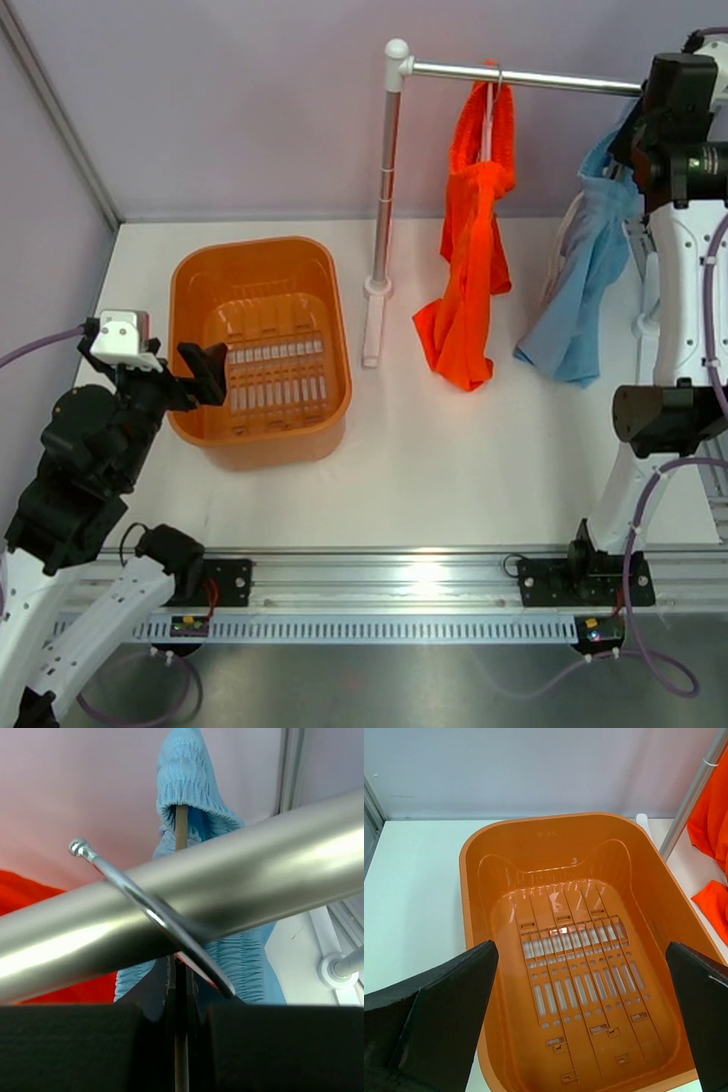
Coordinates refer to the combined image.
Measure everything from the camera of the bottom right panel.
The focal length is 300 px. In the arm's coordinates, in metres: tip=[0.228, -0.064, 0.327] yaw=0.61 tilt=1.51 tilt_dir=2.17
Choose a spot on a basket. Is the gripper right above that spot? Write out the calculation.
Basket: at (471, 864)
Going straight down, the gripper lands at: (559, 1063)
Offset right in the picture ≈ -0.138 m
Offset up in the picture ≈ 0.221 m
Picture right, in the arm's axes = (cos(yaw), sin(yaw)) = (cos(0.61), sin(0.61)) = (0.820, 0.573)
Picture up, in the arm's axes = (-sin(yaw), cos(yaw)) = (-0.573, 0.820)
Move = offset right × picture right + offset up × picture up = -0.138 × (0.820, 0.573) + 0.221 × (-0.573, 0.820) = (-0.240, 0.102) m
New position = tip + move = (0.228, -0.064) + (-0.240, 0.102) = (-0.012, 0.038) m
Distance to move = √((-0.240)² + 0.102²) = 0.261 m
Lined up (within 0.02 m)? 0.261 ≥ 0.02, so no
